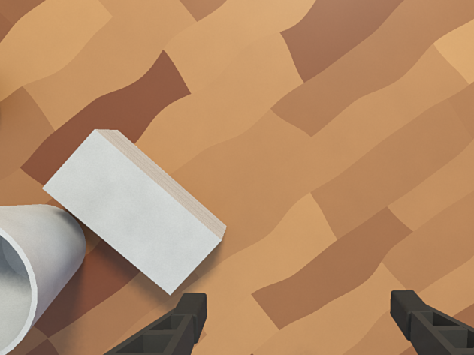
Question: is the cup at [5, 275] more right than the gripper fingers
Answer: No.

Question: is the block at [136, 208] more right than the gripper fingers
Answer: No.

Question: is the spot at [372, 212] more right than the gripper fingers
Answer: Yes.

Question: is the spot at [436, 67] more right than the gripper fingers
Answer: Yes.

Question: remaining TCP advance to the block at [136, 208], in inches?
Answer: Around 3.6 inches.

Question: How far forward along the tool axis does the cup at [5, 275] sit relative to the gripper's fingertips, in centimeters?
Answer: Around 11.5 centimeters.

